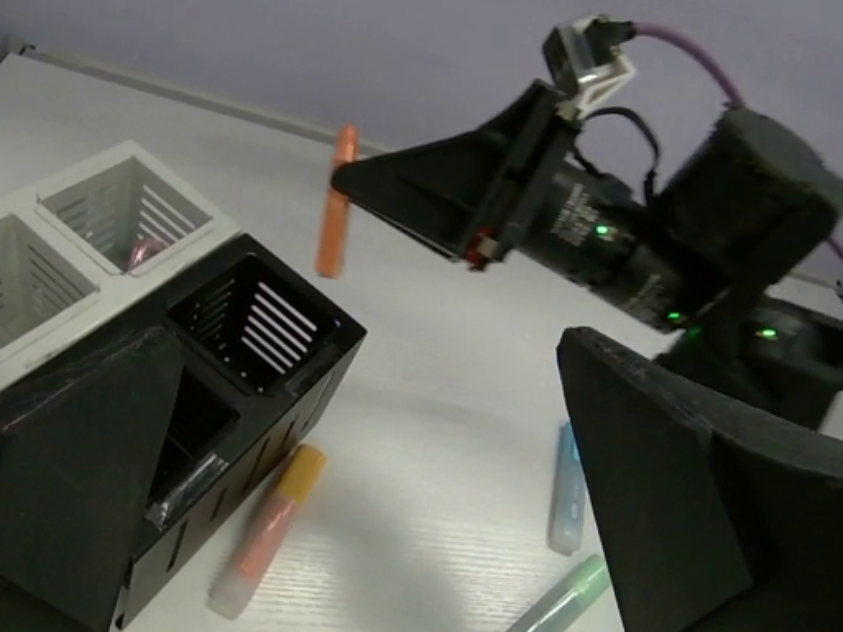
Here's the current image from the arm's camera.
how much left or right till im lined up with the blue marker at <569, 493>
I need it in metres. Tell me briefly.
I'd say 0.150 m to the right.
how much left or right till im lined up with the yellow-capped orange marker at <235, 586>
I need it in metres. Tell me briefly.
I'd say 0.091 m to the left.
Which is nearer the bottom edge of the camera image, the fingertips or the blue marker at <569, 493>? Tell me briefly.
The blue marker at <569, 493> is nearer the bottom of the camera image than the fingertips.
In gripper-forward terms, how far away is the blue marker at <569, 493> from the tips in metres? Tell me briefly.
0.104 m forward.
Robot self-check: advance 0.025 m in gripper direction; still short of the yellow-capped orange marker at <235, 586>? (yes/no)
no
